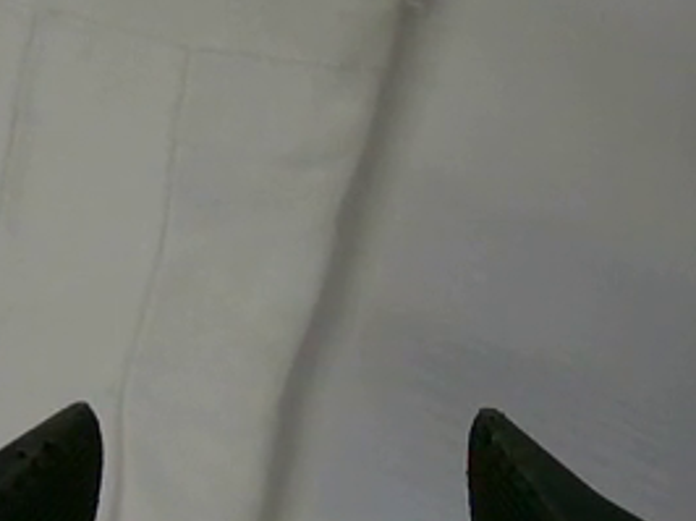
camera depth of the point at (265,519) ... 25 cm
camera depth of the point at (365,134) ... 23 cm
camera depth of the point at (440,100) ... 23 cm
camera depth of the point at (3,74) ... 23 cm
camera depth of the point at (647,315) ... 24 cm
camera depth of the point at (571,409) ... 24 cm
